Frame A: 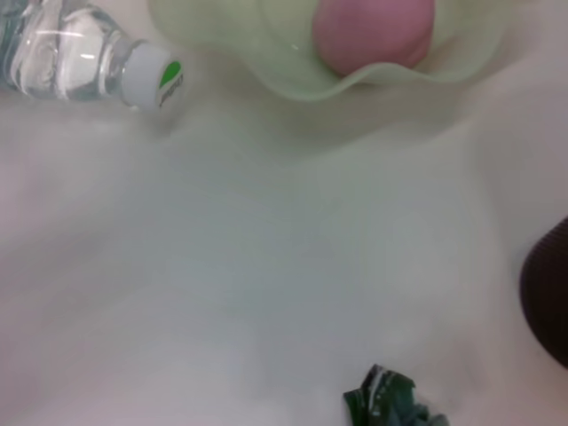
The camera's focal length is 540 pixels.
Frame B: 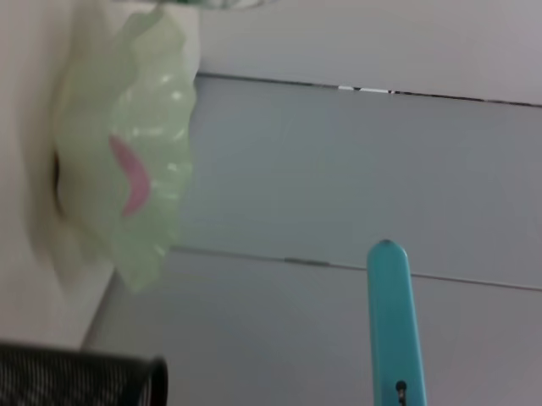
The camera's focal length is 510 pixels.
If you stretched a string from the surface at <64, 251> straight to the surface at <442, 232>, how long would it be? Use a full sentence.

The straight-line distance between the surface at <64, 251> and the surface at <442, 232> is 40.7 centimeters.

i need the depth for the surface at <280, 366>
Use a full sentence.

From where the picture was taken, the surface at <280, 366> is about 44.9 centimeters away.

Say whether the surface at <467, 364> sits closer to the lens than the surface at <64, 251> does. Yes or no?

No.

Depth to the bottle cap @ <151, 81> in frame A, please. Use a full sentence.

The picture puts the bottle cap @ <151, 81> in frame A at a depth of 25.7 centimeters.

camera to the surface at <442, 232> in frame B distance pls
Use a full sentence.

The range from the camera to the surface at <442, 232> in frame B is 59.2 centimeters.

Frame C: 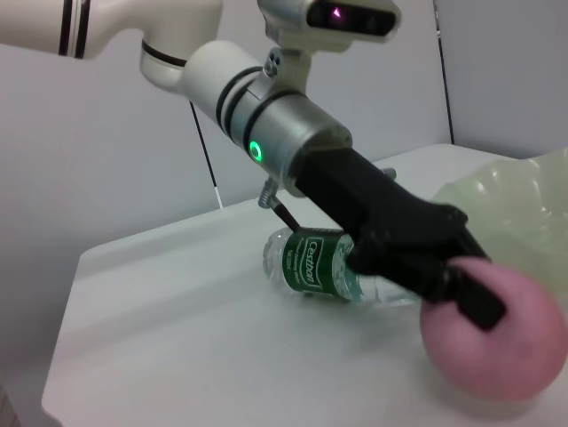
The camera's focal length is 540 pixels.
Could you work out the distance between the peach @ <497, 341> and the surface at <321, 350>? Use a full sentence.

As the crow flies, the peach @ <497, 341> to the surface at <321, 350> is 16.6 centimeters.

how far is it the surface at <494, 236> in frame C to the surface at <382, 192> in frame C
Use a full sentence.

distance from the surface at <494, 236> in frame C to the surface at <382, 192> in frame C is roughly 11.1 centimeters

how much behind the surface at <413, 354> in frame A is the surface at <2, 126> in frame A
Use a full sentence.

The surface at <2, 126> in frame A sits deeper in the scene than the surface at <413, 354> in frame A, by 5.1 centimeters.

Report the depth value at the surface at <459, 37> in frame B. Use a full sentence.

The surface at <459, 37> in frame B has a depth from the camera of 78.0 centimeters.

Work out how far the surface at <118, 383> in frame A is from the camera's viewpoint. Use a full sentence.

From the lens, the surface at <118, 383> in frame A is about 23.8 centimeters away.

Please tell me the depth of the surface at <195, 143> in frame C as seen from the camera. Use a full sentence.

The range from the camera to the surface at <195, 143> in frame C is 82.4 centimeters.

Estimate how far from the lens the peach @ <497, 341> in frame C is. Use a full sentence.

The peach @ <497, 341> in frame C sits 26.9 centimeters from the camera.

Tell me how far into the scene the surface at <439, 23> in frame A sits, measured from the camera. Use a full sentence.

From the lens, the surface at <439, 23> in frame A is about 30.9 centimeters away.

